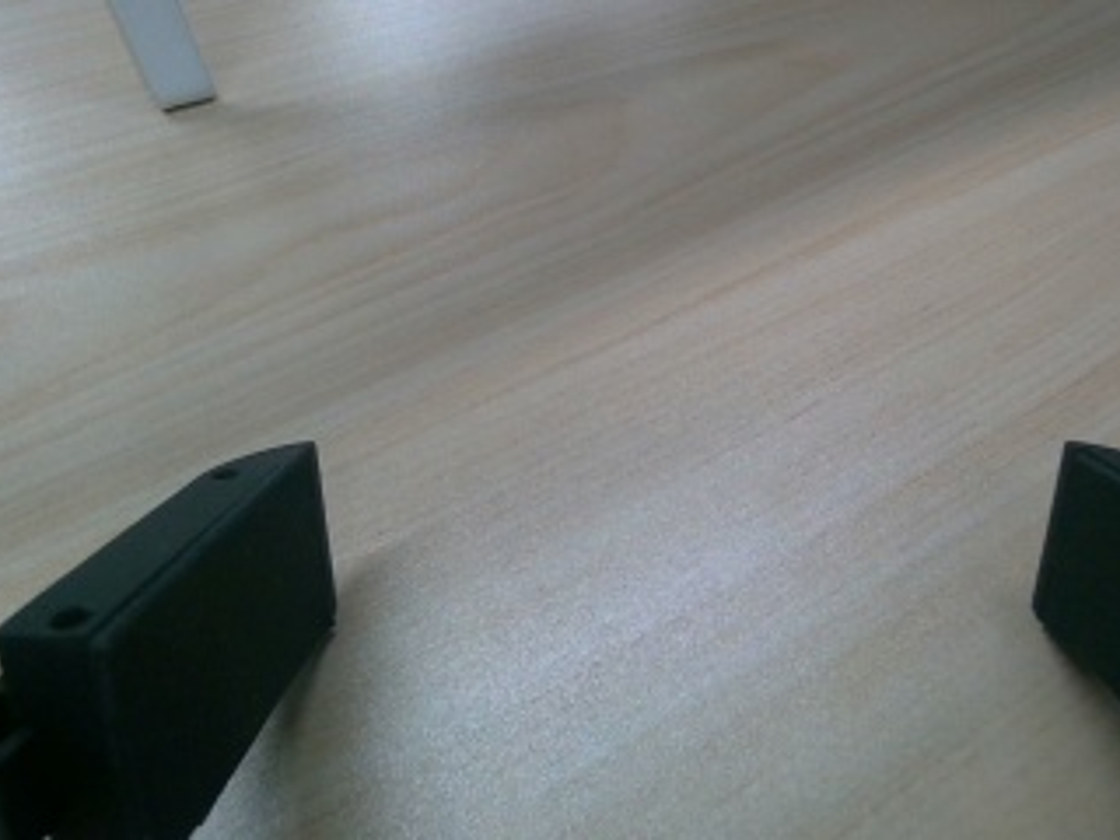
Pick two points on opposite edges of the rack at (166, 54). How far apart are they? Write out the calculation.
Physical size ≈ 1.7 cm
Edge pixels: (134, 60), (192, 37)
Size in pixels = sqrt((192 - 134)^2 + (60 - 37)^2) = 62 px
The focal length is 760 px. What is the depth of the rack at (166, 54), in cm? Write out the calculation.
Distance = focal length * physical size / size in pixels = 760 * 1.7 / 62 = 20.8 cm
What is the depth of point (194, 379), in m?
0.157
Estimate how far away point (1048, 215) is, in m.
0.196
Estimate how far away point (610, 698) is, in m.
0.116
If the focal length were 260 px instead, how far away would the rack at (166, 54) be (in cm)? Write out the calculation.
Distance = focal length * physical size / size in pixels = 260 * 1.7 / 62 = 7.1 cm
